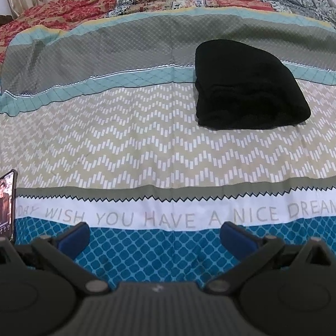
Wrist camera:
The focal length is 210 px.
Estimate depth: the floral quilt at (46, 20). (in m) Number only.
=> 0.66
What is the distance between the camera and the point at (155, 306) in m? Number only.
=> 0.05
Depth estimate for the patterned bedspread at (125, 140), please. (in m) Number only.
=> 0.35
